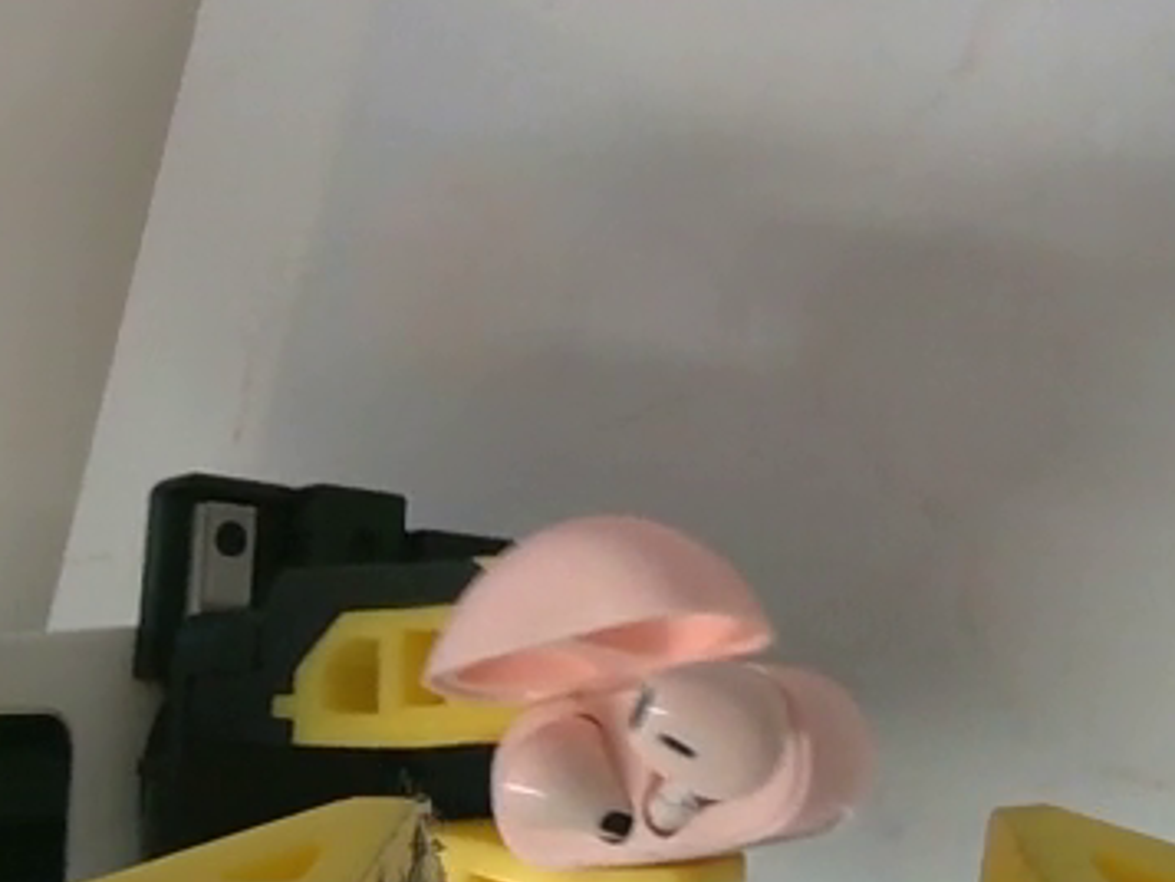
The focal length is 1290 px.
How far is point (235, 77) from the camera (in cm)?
64.0
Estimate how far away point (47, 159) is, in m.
0.731
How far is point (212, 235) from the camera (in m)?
0.623
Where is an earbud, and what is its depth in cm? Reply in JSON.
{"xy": [705, 725], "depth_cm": 13.4}
